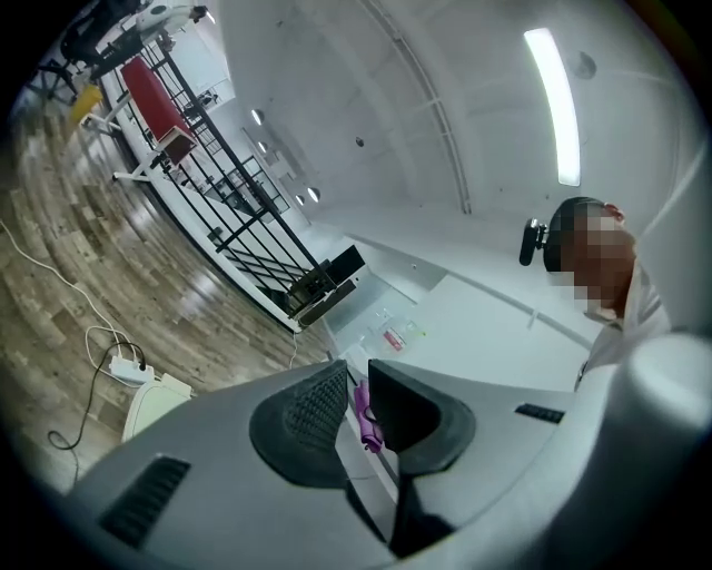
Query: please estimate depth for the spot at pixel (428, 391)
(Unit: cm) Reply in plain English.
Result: The distance from the camera to the spot at pixel (428, 391) is 6.3cm.
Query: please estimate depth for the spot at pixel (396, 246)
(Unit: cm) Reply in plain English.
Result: In this image, the depth of the spot at pixel (396, 246) is roughly 271.3cm.
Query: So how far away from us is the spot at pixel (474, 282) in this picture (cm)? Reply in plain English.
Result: From the lens, the spot at pixel (474, 282) is about 158.8cm away.
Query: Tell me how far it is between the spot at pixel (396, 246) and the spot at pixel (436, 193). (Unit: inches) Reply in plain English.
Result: Measured in 3D, the distance from the spot at pixel (396, 246) to the spot at pixel (436, 193) is 53.9in.
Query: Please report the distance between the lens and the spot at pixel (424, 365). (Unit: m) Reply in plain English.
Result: Looking through the camera, the spot at pixel (424, 365) is about 1.206m away.
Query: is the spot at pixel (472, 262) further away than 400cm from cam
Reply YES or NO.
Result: NO
